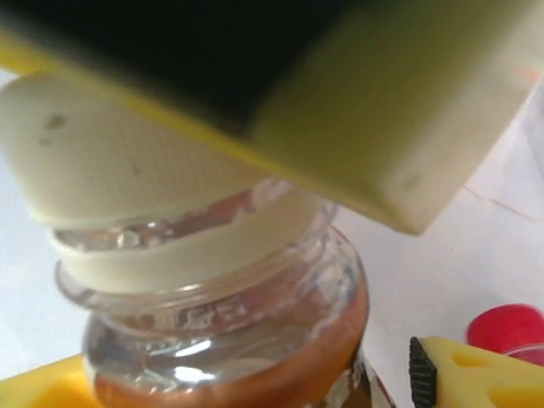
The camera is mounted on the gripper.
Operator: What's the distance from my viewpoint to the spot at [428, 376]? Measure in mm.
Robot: approximately 82 mm
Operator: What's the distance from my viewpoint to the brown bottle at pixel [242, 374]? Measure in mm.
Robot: approximately 57 mm
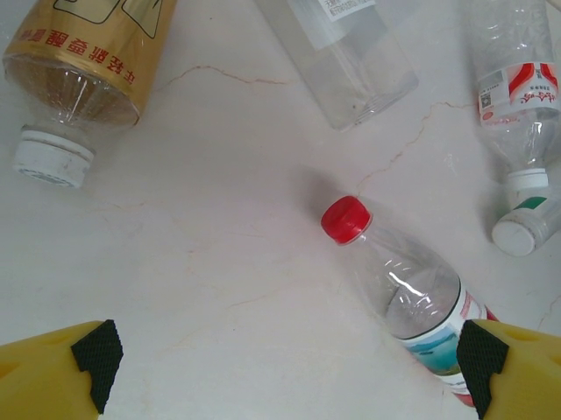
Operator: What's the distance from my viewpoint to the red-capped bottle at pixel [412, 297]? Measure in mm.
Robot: approximately 274 mm
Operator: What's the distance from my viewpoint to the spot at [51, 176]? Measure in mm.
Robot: approximately 157 mm
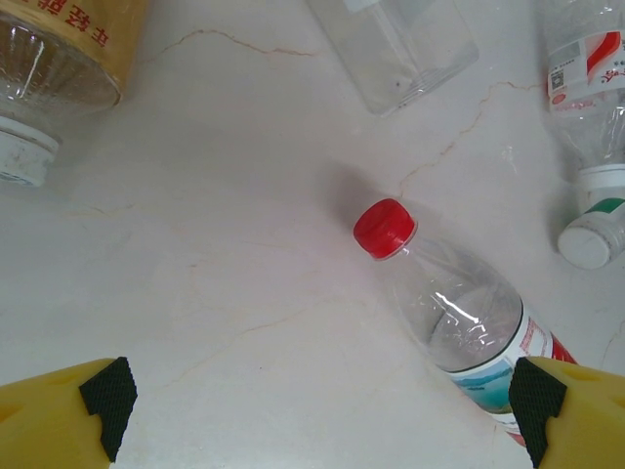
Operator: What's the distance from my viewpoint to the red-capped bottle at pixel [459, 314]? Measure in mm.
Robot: approximately 265 mm
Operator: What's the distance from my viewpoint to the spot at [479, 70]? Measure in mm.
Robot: approximately 306 mm
